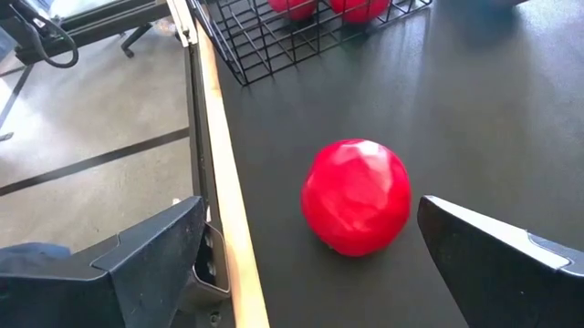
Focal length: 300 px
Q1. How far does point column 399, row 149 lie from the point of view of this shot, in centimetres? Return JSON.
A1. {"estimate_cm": 24.2}

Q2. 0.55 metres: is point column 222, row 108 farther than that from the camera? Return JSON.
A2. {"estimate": false}

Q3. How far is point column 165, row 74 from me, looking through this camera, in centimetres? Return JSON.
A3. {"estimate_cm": 201.6}

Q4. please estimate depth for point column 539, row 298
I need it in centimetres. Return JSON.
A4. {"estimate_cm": 6.3}

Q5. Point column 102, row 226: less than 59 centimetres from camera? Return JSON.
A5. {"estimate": false}

